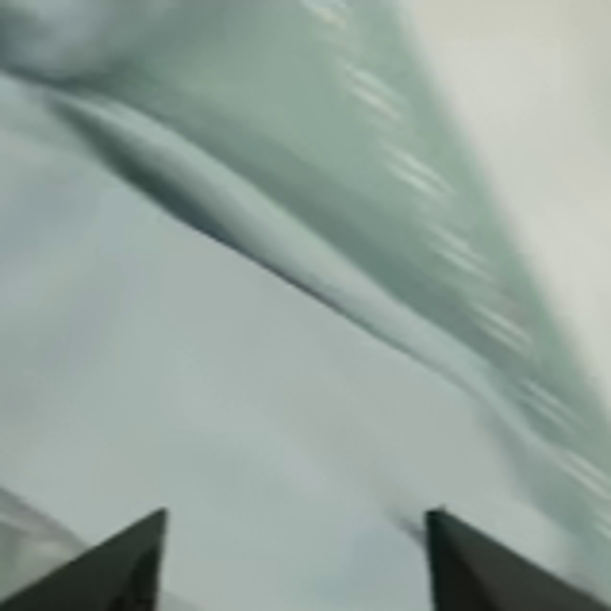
Let me check the distance from the spot at [478, 463] to the spot at [220, 313]. Measure in centimetres. Roughly is fine. Spell it out.
Eleven centimetres.
I want to know how far the spot at [220, 313] is from the camera. Measure in centimetres. Roughly is fine. Spell it out.
Thirty-one centimetres.
depth of the spot at [401, 428]
Measure in centimetres. Roughly is fine. Spell it out.
Thirty-two centimetres.
For this image, determine the depth of the spot at [566, 267]. Measure in centimetres. Roughly is fine. Spell it out.
Thirty-one centimetres.
Tell me how far into the scene the spot at [532, 332] sits, measured from the camera. Measure in centimetres. Roughly is fine. Spell it out.
Thirty-one centimetres.
How far do you reckon the spot at [290, 140] is from the spot at [309, 513]? Measure in centimetres. Roughly is fine. Spell it out.
Fourteen centimetres.
What's the range from the camera to the spot at [290, 140]? Measure in centimetres. Roughly is fine. Spell it out.
Thirty centimetres.
